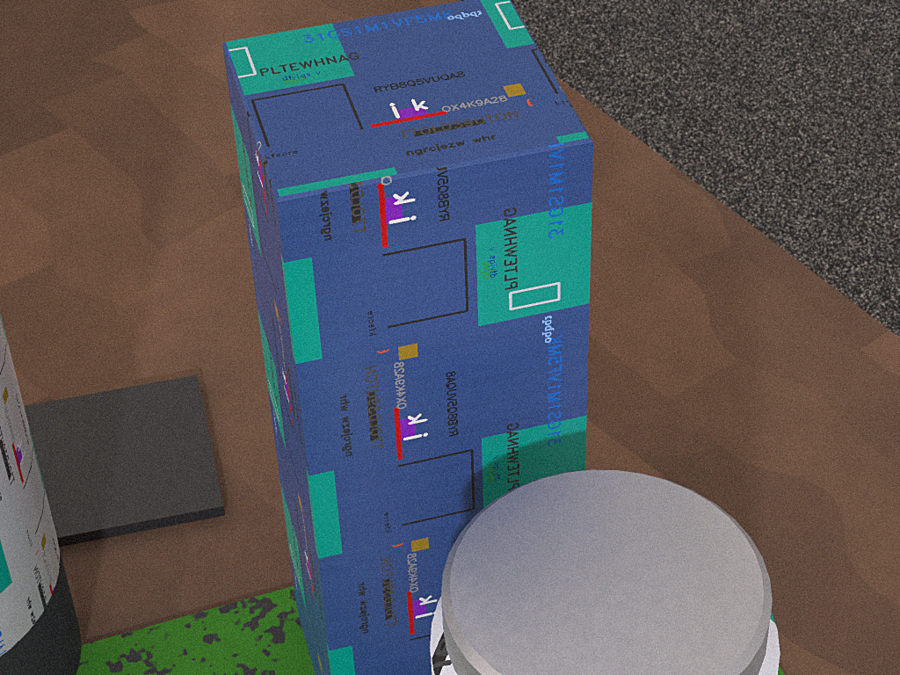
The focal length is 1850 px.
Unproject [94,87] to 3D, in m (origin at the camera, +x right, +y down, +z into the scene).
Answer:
(-0.158, -0.111, 0.821)

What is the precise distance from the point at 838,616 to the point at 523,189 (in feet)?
0.760

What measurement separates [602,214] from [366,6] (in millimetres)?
191

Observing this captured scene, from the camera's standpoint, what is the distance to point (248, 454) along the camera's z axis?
0.646 m

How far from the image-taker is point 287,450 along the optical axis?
1.646 ft

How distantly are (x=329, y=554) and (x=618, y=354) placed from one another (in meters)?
0.227

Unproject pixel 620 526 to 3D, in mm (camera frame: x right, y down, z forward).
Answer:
(40, 44, 430)

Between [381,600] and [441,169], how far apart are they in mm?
139

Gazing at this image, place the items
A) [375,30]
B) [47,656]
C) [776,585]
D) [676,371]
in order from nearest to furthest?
[375,30] → [47,656] → [776,585] → [676,371]

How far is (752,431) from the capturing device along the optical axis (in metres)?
0.646

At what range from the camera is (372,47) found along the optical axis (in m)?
0.444

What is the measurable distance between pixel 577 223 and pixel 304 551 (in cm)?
14.1

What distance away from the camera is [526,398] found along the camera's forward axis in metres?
0.460

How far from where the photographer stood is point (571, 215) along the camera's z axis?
16.76 inches

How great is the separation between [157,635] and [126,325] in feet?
0.508

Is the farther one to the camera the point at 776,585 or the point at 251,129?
the point at 776,585

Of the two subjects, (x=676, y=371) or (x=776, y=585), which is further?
(x=676, y=371)

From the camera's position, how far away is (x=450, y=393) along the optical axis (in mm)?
452

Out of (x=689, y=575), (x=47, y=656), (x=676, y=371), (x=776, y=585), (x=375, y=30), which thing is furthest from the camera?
(x=676, y=371)

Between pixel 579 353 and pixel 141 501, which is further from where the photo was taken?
pixel 141 501

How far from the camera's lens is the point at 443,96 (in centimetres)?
42.8

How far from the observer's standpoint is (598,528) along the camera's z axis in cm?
43.0

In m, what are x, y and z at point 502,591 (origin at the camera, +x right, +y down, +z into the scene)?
(0.012, 0.057, 0.417)
